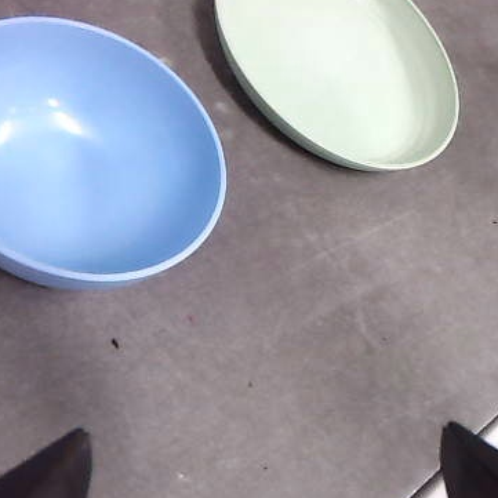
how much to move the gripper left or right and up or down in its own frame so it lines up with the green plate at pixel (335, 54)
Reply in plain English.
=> To center the green plate at pixel (335, 54) on the tool axis, the gripper moves 4.9 cm to the right and 7.4 cm up.
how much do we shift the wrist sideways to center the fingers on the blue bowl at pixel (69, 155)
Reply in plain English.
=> The arm's lateral step to align the jaws with the blue bowl is 10.5 cm to the left.
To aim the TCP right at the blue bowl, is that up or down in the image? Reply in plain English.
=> In image space, the end effector points at the blue bowl after moving up.
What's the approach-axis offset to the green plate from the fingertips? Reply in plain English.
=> Only counting the approach direction, the green plate is forward of the fingertip plane by 39.8 cm.
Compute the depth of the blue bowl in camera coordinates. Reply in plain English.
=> Measured from the camera, the blue bowl is 32.8 cm away.
